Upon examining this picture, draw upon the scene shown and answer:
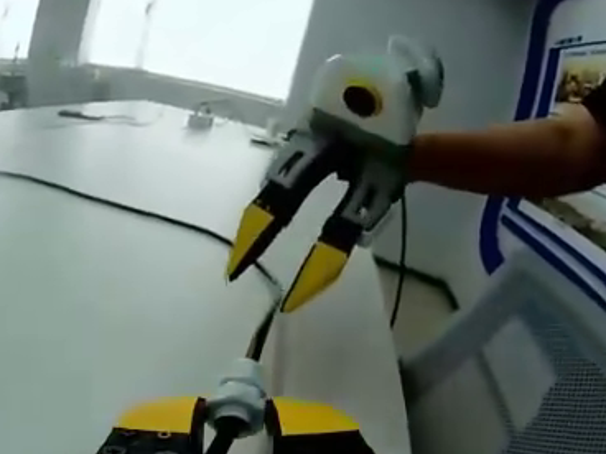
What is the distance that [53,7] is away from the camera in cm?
199.8

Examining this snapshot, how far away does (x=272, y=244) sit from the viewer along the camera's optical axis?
1.574ft

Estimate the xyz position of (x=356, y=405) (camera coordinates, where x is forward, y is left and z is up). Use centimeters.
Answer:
(24.9, -4.8, -13.9)

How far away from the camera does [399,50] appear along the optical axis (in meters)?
0.218

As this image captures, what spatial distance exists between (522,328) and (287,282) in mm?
258

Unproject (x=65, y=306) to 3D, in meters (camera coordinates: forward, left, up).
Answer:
(0.232, 0.192, -0.066)

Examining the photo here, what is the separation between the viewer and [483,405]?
0.767 feet

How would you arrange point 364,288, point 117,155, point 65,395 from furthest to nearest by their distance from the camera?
point 117,155
point 364,288
point 65,395

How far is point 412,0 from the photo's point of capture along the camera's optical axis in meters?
1.902

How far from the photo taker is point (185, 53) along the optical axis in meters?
2.198

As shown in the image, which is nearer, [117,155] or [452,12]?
[117,155]

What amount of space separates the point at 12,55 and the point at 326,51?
2.902 meters

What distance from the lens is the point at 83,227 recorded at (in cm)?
35.3

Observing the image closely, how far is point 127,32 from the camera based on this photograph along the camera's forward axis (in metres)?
2.149

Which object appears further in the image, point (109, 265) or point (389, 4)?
point (389, 4)

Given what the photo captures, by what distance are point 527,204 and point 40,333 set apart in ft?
7.141

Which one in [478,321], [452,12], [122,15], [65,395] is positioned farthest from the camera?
[122,15]

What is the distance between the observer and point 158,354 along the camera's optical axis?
23.1 cm

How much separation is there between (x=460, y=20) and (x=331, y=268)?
246.6 cm

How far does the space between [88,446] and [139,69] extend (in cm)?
268.9

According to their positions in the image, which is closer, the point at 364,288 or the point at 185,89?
the point at 364,288

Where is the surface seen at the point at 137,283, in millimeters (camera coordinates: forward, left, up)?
(299, 155, -54)

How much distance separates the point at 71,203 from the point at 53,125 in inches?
23.29
